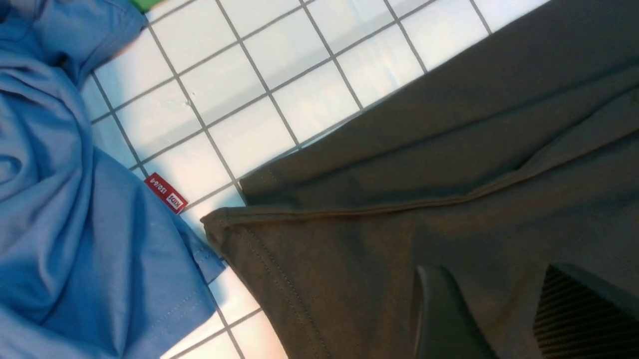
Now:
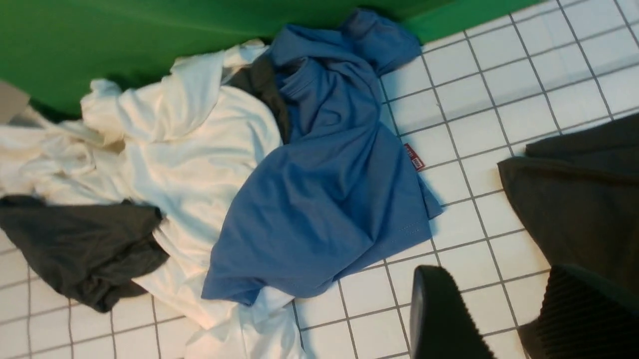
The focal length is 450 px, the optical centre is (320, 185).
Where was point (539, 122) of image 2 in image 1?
[335, 104]
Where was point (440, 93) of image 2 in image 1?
[187, 84]
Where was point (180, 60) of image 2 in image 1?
out of view
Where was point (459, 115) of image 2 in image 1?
[221, 114]
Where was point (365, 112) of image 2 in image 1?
[63, 146]
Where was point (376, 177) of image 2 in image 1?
[107, 246]
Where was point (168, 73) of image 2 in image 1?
out of view
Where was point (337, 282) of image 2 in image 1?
out of view
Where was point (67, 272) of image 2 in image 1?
out of view
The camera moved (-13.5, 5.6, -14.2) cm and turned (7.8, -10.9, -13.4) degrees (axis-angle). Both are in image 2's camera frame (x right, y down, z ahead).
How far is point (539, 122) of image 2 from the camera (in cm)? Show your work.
Match in image 1: (335, 104)
Lens distortion: small
Corrected for the turn = (335, 104) rotated by (-7.8, 10.9, 13.4) degrees = (432, 180)
Parallax in x = 432 − 539 = -107 px
Pixels from centre = 432 − 320 = 112 px
Depth = (focal length × move right − pixels from centre × move ahead) / parallax = (450 × (-13.5) − 112 × (-14.2)) / (-107) = (-6075 − (-1590.4)) / (-107) = -4484.6 / (-107) = 41.9 cm
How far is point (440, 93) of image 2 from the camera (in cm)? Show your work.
Match in image 1: (187, 84)
Lens distortion: small
Corrected for the turn = (187, 84) rotated by (-7.8, 10.9, 13.4) degrees = (296, 132)
Parallax in x = 296 − 440 = -144 px
Pixels from centre = 296 − 320 = -24 px
Depth = (focal length × move right − pixels from centre × move ahead) / parallax = (450 × (-13.5) − (-24) × (-14.2)) / (-144) = (-6075 − 340.8) / (-144) = -6415.8 / (-144) = 44.6 cm
